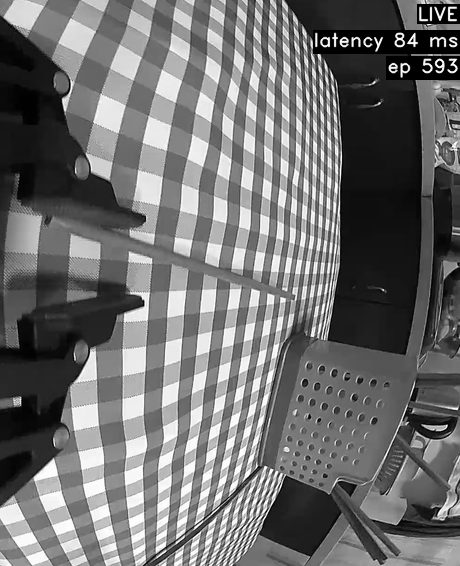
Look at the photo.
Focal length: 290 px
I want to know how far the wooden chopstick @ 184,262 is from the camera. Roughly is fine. The wooden chopstick @ 184,262 sits about 15 cm away.
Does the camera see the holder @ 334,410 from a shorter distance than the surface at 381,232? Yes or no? yes
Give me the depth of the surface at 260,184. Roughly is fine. Around 21 cm.
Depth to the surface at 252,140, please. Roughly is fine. Roughly 20 cm from the viewpoint.
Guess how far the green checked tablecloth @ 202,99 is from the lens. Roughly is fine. That's 14 cm.
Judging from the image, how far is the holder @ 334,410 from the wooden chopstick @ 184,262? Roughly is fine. About 22 cm apart.
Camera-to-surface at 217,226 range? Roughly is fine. I'd estimate 18 cm.
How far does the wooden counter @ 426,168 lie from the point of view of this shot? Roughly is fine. The camera is 59 cm from the wooden counter @ 426,168.
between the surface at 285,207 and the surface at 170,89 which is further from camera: The surface at 285,207 is the farther one.
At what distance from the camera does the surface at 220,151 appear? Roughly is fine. 17 cm or so.
